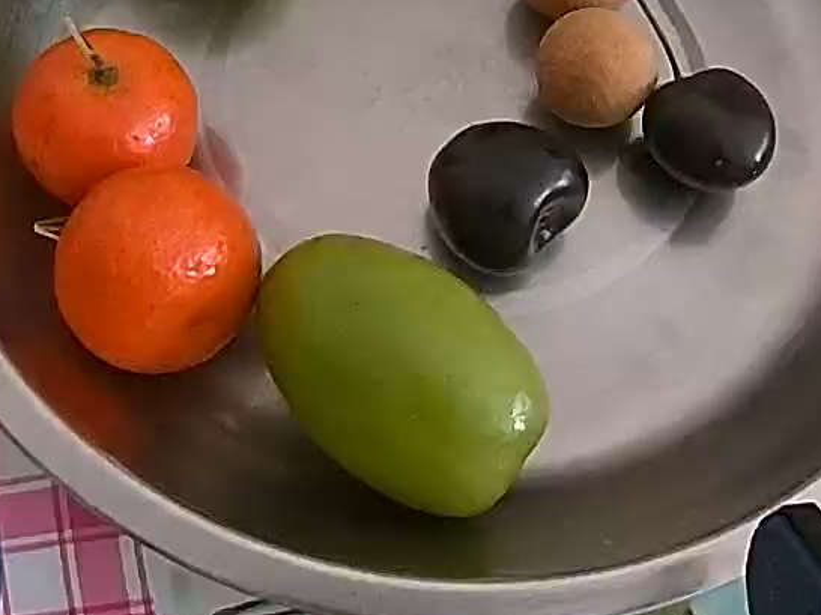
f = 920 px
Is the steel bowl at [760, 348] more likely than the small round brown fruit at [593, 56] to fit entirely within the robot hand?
no
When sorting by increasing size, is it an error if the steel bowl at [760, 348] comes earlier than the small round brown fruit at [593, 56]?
yes
